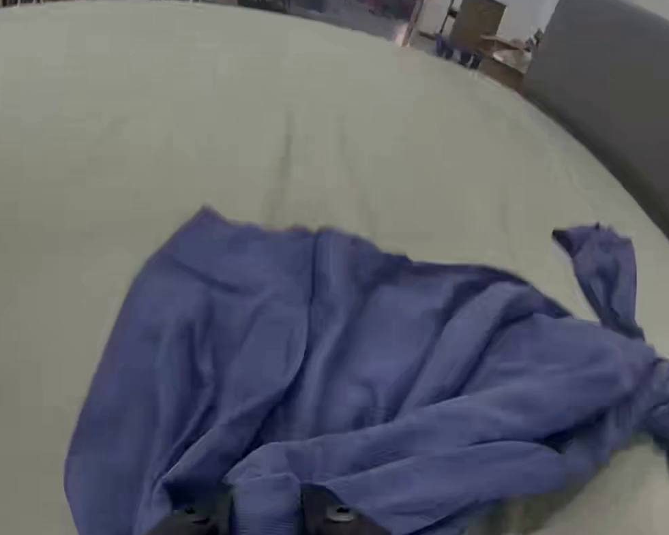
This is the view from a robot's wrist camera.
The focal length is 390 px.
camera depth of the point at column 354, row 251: 25.6 centimetres.
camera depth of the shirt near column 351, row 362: 19.7 centimetres.
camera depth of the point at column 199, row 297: 19.4 centimetres.
